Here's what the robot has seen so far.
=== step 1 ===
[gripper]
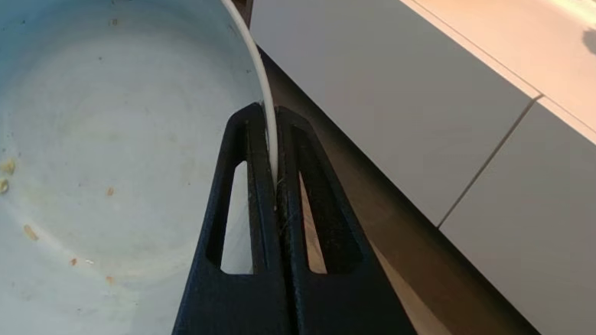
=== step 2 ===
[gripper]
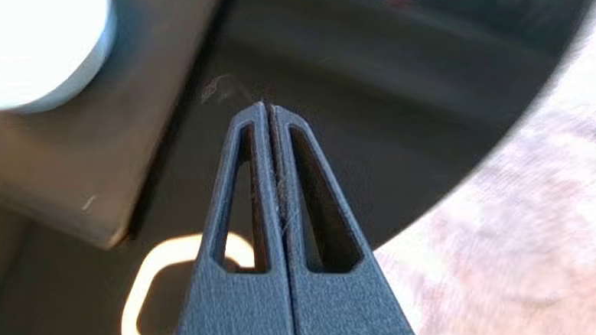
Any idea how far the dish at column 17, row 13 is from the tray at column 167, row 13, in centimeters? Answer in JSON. {"value_cm": 10.5}
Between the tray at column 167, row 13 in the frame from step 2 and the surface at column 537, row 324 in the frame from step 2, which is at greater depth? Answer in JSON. {"value": "surface at column 537, row 324 in the frame from step 2"}
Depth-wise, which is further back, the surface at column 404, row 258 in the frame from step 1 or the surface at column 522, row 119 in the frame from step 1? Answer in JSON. {"value": "surface at column 404, row 258 in the frame from step 1"}
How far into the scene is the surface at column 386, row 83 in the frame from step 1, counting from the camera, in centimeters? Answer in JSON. {"value_cm": 83.1}
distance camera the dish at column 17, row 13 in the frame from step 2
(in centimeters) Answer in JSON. {"value_cm": 31.4}
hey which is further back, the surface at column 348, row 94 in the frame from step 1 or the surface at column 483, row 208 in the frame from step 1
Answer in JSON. {"value": "surface at column 348, row 94 in the frame from step 1"}
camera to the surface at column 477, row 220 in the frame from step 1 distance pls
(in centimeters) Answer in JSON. {"value_cm": 80.0}
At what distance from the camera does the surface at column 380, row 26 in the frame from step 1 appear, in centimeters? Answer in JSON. {"value_cm": 78.6}
